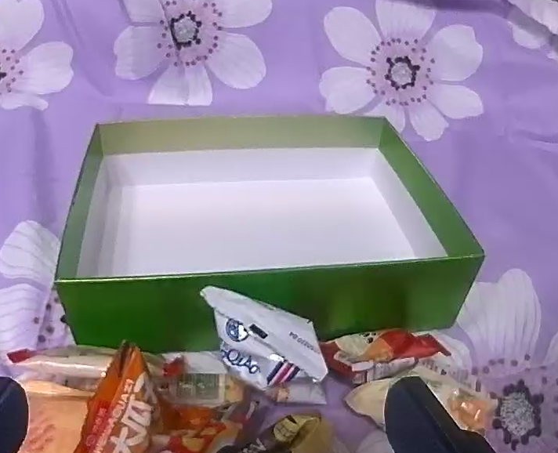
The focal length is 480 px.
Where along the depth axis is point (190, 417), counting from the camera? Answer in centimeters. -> 22.3 cm
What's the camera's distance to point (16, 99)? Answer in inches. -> 22.2 in
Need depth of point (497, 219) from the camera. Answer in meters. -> 0.455 m
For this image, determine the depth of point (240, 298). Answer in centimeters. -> 26.2 cm
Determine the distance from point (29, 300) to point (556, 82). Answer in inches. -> 27.7 in
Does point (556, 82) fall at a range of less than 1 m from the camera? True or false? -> True
